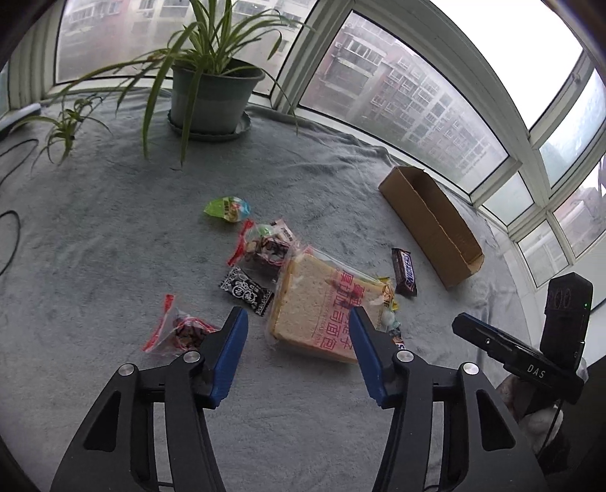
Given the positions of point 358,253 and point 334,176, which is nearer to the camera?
point 358,253

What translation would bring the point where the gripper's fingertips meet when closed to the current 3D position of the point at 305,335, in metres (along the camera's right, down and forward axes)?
(0.006, 0.033, 0.051)

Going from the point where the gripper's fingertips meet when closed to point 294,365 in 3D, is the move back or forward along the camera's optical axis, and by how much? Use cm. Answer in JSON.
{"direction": "forward", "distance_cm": 6.6}

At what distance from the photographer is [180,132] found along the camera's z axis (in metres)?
0.287

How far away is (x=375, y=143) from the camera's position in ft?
1.825

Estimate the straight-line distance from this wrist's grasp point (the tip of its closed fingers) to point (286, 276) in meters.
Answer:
0.070

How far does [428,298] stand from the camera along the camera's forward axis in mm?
329

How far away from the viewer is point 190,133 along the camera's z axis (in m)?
0.288

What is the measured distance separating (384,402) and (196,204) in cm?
25.6

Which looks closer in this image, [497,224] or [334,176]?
[334,176]

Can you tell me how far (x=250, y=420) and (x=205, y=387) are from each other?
13.1 cm

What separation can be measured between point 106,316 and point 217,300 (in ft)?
0.354

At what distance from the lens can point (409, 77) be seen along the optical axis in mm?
408

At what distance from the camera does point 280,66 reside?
1.277ft

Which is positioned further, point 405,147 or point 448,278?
point 405,147

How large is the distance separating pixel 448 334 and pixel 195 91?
48.5cm

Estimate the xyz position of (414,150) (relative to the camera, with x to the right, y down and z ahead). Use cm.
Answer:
(36.3, -31.6, 61.3)

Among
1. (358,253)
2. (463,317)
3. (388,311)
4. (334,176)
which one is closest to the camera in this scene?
(463,317)

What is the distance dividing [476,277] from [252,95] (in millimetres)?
690

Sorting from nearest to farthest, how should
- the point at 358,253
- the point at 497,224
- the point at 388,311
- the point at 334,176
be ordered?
the point at 388,311
the point at 358,253
the point at 334,176
the point at 497,224

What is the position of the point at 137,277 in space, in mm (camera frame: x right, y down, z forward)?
(-148, 23, 176)

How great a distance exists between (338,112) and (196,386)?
0.605m

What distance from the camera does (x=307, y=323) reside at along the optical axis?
18.5 centimetres

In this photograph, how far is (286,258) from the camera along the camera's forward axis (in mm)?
218

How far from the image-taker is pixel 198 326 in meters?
0.152

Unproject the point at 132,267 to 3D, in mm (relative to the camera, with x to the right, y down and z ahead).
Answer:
(-156, 15, 178)

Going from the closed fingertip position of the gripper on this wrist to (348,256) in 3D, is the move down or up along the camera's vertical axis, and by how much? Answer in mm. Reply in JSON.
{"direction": "up", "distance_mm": 29}
